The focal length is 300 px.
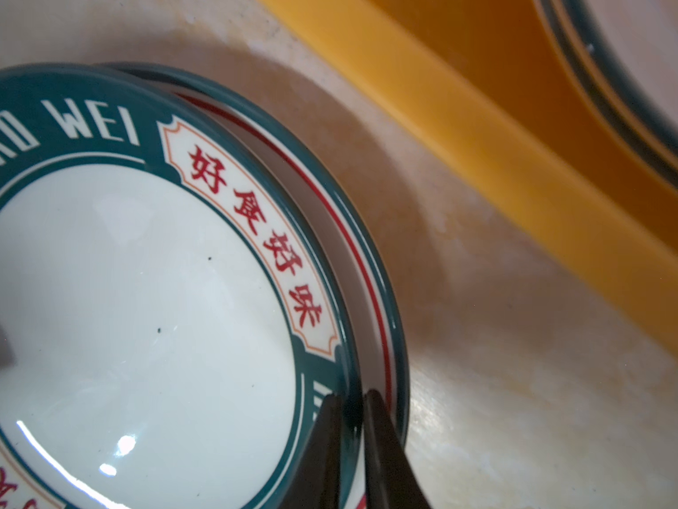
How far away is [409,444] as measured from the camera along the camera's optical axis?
0.124 meters

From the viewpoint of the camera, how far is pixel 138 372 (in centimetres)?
12.9

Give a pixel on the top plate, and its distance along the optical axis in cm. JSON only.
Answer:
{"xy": [129, 307], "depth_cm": 12.2}

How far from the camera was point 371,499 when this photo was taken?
0.068 metres

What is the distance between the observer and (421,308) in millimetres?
112

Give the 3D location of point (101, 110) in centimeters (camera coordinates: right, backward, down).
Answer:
(-7.4, -9.5, -4.3)

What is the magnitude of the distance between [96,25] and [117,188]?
0.069 metres

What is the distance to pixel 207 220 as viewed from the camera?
10.5cm

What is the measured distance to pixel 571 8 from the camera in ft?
0.189

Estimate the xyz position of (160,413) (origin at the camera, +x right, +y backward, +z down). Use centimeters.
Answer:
(-7.3, -13.0, 6.1)

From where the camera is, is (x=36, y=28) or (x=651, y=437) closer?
(x=651, y=437)

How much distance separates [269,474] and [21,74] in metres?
0.151

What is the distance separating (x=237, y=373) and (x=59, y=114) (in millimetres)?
102

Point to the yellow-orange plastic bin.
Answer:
[467,136]

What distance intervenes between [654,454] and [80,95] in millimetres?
220

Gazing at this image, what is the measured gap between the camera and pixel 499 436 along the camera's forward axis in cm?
11.4

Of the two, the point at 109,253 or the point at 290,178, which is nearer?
the point at 290,178

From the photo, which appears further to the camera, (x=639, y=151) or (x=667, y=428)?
(x=667, y=428)

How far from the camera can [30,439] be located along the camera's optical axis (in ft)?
0.465
